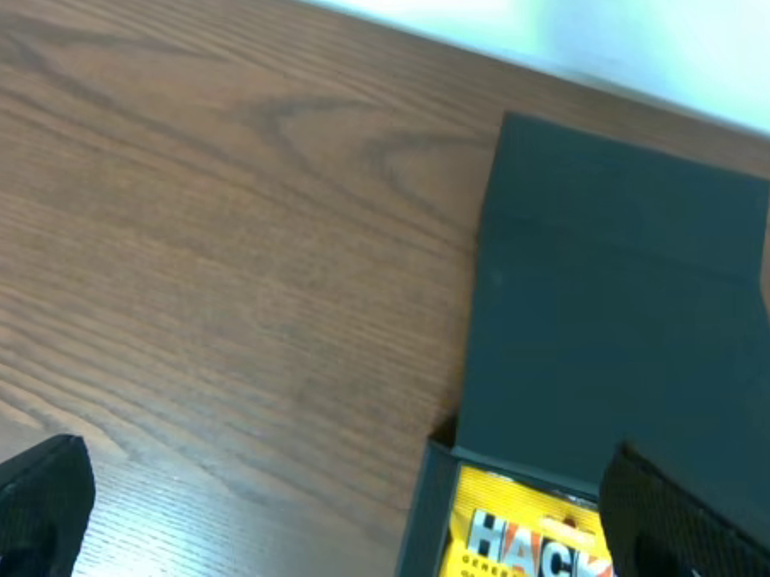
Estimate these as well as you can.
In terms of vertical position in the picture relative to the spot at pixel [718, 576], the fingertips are further up.
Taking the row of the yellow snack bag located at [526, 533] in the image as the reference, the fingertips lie above it.
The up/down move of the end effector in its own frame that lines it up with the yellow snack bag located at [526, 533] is 0.17m down.
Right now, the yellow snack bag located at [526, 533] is 0.23m from the gripper tips.
